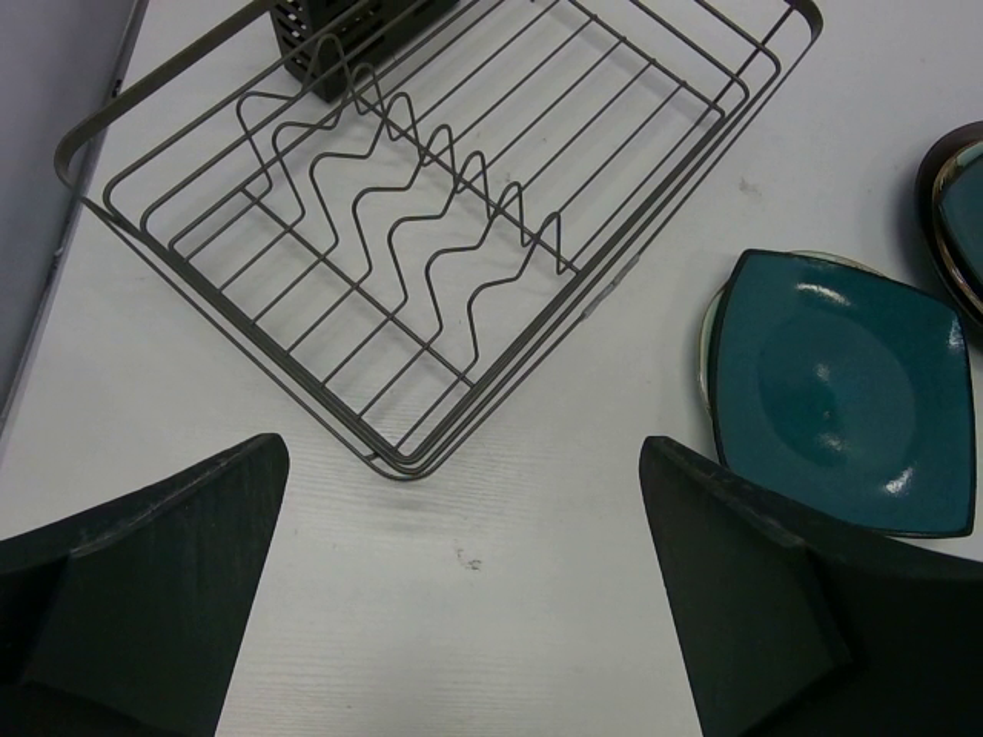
[request] How far is the rounded-square teal plate at pixel column 840, row 384 from the end effector fingertips, in centimeters? Answer in JSON.
[reply] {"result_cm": 35.1}
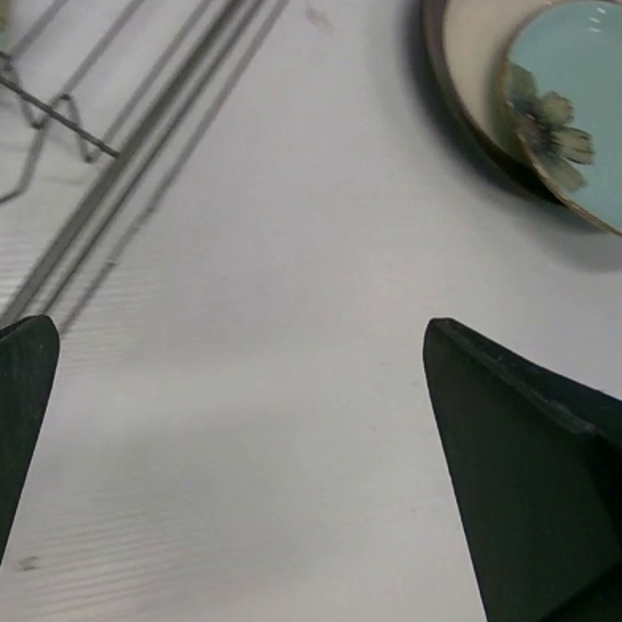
[request] How far is the rack at pixel column 144, row 19 from the end effector fingertips, in centimeters? Answer in JSON.
[reply] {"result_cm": 26.5}
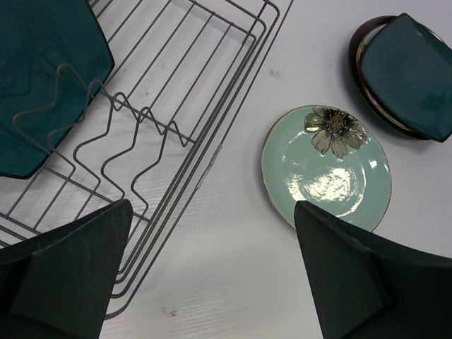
[request] How far is the pale green flower plate at pixel column 322, row 159 from the end effector fingertips, in centimeters? Answer in JSON.
[reply] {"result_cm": 28.8}
